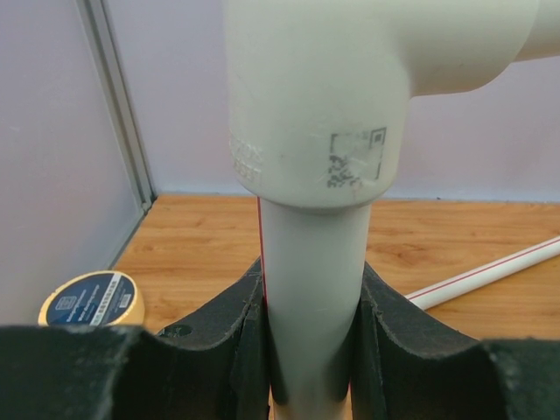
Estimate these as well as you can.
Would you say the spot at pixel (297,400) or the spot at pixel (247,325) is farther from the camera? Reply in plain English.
Looking at the spot at pixel (297,400) and the spot at pixel (247,325), the one further back is the spot at pixel (297,400).
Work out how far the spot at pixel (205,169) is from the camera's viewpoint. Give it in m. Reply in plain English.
The scene depth at the spot at pixel (205,169) is 0.728 meters.
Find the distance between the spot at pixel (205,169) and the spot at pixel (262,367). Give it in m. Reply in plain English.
In the real scene, the spot at pixel (205,169) and the spot at pixel (262,367) are separated by 0.646 meters, point to point.
